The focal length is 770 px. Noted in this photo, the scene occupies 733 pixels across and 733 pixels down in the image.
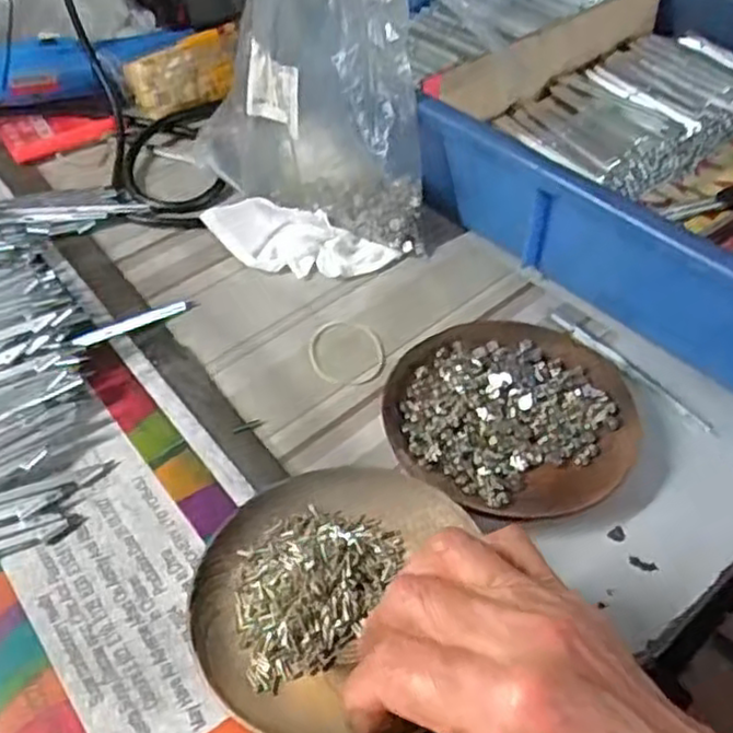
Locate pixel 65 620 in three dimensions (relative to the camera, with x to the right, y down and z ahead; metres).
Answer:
(-0.118, 0.100, 0.302)

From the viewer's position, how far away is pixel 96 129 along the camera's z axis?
0.545 meters

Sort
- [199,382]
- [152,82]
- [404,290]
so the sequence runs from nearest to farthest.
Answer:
[199,382] < [404,290] < [152,82]

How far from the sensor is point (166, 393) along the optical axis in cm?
38.3

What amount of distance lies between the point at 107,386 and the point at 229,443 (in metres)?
0.073

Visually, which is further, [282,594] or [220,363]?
[220,363]

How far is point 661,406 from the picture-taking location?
15.04 inches

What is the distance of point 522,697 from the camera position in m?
0.201

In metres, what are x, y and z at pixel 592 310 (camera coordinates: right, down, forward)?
(0.126, -0.031, 0.430)

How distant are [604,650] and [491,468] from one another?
0.412 feet

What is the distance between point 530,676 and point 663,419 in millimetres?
211

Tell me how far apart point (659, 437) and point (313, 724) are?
0.705 ft

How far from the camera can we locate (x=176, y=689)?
28.4 centimetres

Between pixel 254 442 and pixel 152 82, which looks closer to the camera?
pixel 254 442

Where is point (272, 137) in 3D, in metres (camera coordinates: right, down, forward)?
(-0.058, -0.142, 0.477)

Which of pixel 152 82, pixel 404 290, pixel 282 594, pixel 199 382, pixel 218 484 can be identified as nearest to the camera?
pixel 282 594

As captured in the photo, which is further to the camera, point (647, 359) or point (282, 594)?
point (647, 359)

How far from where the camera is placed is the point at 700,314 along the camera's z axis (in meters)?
0.368

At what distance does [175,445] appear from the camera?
36.3 centimetres

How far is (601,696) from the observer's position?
209 mm

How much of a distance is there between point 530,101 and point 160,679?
422mm

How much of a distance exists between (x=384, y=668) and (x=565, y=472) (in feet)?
0.503

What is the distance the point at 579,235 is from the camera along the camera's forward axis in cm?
40.2
